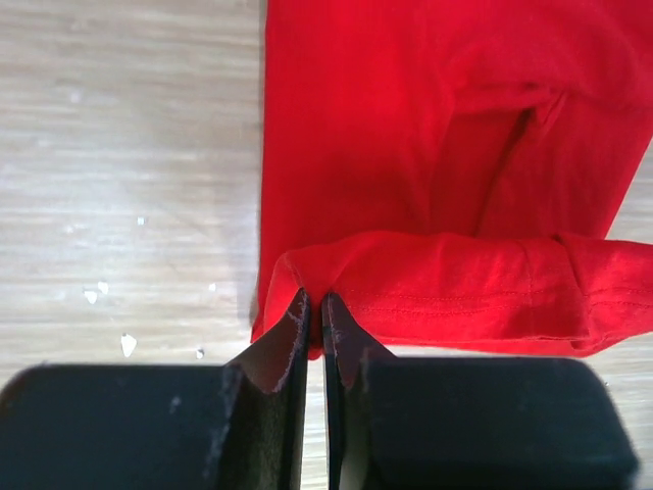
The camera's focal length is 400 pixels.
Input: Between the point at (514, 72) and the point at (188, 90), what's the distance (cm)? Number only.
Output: 18.1
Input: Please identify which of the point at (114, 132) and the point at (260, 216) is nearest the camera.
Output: point at (114, 132)
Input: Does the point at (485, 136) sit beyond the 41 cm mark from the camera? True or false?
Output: False
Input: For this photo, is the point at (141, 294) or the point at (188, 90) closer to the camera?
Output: point at (188, 90)
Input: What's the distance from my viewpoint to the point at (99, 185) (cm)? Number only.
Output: 22.2
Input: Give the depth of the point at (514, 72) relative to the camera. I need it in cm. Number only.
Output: 22.5
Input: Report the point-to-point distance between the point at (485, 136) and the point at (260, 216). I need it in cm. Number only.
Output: 14.7
